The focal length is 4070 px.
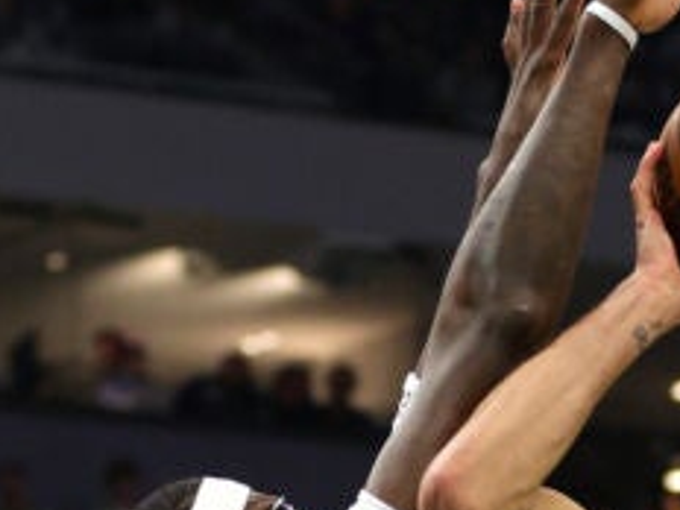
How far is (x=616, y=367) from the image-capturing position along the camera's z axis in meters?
5.58

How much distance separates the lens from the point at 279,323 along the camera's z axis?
2676cm

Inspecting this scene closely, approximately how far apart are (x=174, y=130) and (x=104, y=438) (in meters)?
1.81

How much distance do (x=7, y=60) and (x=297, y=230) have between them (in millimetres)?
2259

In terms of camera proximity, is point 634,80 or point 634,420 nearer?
point 634,80

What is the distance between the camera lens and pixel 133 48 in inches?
924

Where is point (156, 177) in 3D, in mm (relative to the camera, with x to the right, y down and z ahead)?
(-1048, -444, 23435)

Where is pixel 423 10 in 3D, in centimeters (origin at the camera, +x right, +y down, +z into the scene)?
(52, -151, 2521)

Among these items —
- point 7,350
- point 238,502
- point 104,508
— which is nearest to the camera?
point 238,502

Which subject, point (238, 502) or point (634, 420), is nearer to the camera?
point (238, 502)

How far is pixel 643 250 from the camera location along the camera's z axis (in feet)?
18.8

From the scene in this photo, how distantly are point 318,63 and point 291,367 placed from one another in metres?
1.84

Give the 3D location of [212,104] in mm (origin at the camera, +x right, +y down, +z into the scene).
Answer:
(-734, -870, 23571)

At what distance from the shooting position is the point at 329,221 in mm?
23972

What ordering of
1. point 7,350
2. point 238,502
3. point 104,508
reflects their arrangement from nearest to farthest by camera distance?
point 238,502
point 104,508
point 7,350

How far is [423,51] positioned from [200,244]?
5.84 feet

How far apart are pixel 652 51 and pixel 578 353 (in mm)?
18636

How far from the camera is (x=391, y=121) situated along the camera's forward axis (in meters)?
24.0

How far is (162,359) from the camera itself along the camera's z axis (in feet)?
89.5

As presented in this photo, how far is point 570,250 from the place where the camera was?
216 inches

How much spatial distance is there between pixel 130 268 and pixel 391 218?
205cm

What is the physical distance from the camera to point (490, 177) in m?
6.01

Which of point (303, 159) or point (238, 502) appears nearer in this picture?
point (238, 502)
